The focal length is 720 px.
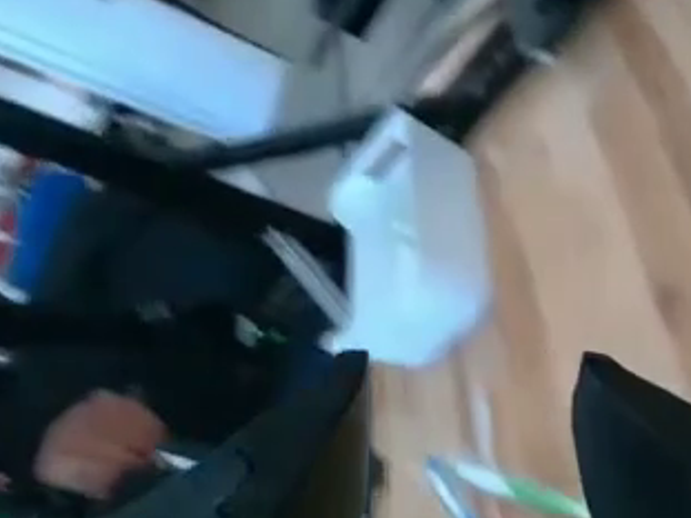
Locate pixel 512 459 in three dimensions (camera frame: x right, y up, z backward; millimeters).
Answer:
(113, -135, -478)

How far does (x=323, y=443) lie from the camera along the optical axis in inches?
2.92

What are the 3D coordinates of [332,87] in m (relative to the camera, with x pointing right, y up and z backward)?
(-0.067, 0.956, -4.061)

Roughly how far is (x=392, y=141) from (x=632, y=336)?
32.0 cm

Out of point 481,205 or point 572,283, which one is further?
point 481,205

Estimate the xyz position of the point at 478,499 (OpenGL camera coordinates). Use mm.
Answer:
(93, -167, -494)

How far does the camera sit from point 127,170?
0.70 m

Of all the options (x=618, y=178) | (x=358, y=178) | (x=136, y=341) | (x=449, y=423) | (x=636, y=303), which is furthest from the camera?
(x=136, y=341)

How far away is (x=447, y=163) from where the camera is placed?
620 mm

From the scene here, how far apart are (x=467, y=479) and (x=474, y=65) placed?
14.81 inches

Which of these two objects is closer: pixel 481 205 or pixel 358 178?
pixel 481 205

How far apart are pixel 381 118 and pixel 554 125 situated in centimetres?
18.1

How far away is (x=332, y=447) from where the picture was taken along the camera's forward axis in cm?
7.7

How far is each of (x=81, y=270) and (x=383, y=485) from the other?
3.928 feet

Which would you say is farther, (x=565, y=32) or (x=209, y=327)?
(x=209, y=327)

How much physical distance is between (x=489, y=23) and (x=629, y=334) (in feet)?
1.27

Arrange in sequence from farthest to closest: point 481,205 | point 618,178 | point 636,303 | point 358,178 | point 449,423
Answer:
1. point 358,178
2. point 481,205
3. point 449,423
4. point 618,178
5. point 636,303

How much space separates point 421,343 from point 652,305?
218 millimetres

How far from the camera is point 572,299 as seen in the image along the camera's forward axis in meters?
0.48

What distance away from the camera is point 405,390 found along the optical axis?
2.084ft

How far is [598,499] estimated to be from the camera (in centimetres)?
9.2

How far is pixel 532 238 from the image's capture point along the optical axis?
536 mm

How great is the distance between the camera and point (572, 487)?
422 millimetres
